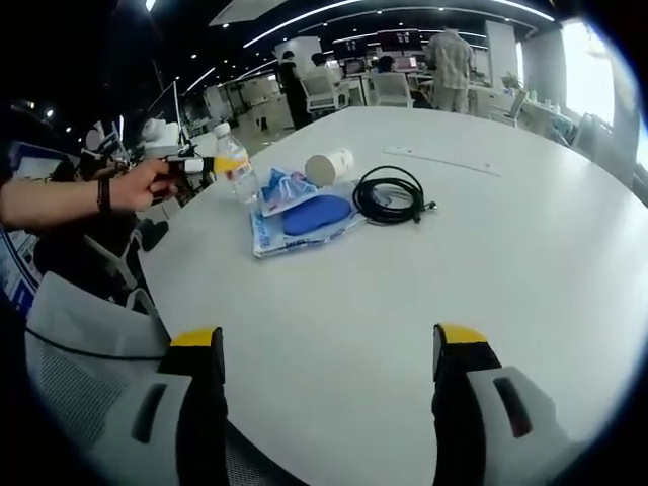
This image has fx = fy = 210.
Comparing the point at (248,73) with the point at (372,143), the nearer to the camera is the point at (372,143).
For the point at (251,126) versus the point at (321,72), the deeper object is the point at (251,126).
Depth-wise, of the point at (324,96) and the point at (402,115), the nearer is the point at (402,115).
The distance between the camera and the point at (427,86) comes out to 7 feet.
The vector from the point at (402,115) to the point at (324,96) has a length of 8 feet.
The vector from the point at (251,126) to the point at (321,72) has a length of 10 feet.
